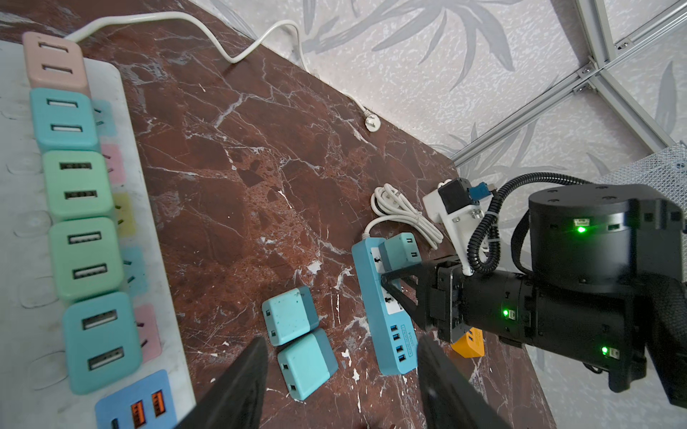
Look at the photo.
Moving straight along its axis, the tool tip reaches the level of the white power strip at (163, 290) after 7.3 centimetres.
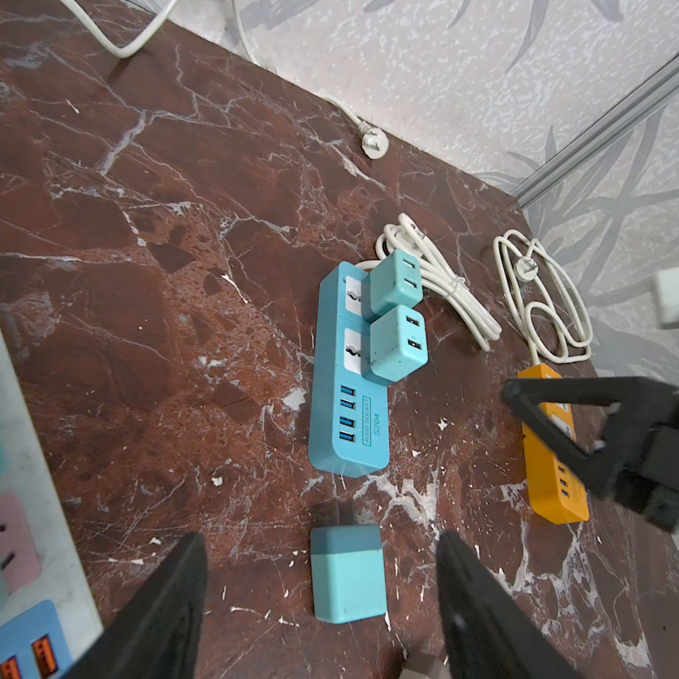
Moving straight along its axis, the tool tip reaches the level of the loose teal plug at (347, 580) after 7.6 centimetres.
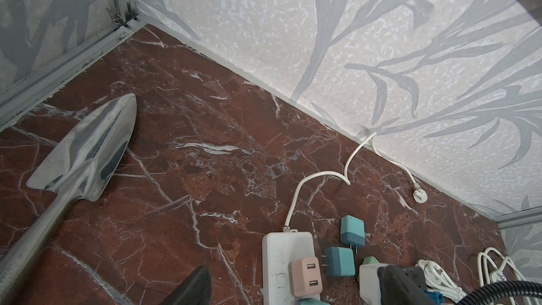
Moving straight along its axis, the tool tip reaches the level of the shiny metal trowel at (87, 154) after 18.0 centimetres.
